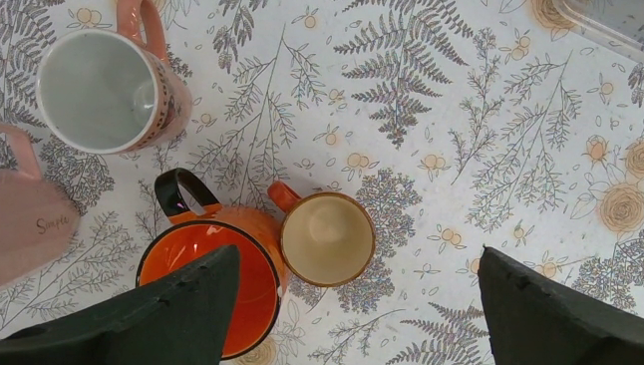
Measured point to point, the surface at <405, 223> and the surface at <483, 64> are 13.7 cm apart.
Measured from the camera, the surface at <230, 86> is 33.7 cm away.
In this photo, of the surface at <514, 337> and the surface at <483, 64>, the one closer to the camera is the surface at <514, 337>.
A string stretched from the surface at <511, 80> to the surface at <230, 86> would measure 21.6 cm.
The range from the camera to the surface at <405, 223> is 33.9 cm.
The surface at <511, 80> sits 32.3 cm from the camera.
